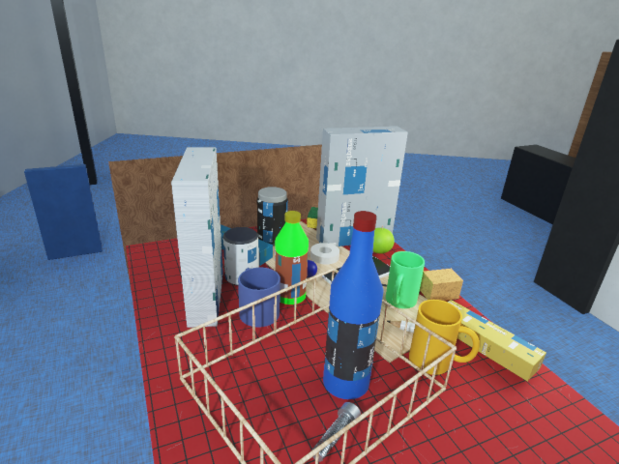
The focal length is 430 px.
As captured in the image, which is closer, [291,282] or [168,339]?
[168,339]

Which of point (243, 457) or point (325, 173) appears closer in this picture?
point (243, 457)

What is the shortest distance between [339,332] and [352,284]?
8.1 cm

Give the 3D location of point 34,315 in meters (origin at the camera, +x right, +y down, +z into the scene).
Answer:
(-1.188, 0.361, 1.878)

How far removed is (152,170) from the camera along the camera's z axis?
4.007ft

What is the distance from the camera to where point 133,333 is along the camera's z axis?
71.07 inches

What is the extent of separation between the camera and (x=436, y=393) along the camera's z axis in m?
0.691

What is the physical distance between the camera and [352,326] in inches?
24.16

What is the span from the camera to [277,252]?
850 mm

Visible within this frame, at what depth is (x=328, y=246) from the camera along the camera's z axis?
1.069 meters

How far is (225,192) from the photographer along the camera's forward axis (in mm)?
1341

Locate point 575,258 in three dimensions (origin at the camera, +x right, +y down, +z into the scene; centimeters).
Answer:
(125.8, 12.6, 205.2)

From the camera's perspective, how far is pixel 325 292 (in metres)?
0.932

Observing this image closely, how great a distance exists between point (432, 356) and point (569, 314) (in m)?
1.698

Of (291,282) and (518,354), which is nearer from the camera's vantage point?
(518,354)

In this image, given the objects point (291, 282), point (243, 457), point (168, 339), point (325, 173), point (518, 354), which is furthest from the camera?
point (325, 173)

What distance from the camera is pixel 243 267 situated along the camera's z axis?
3.012 ft

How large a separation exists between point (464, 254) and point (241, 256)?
6.326 feet

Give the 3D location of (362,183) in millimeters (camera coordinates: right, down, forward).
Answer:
(127, -117, 1046)

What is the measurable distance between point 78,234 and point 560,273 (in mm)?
2450

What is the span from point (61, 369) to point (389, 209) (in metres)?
1.361

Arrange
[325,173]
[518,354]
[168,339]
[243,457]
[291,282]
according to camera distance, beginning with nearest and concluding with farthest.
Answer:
[243,457] < [518,354] < [168,339] < [291,282] < [325,173]

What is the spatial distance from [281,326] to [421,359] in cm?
26.3
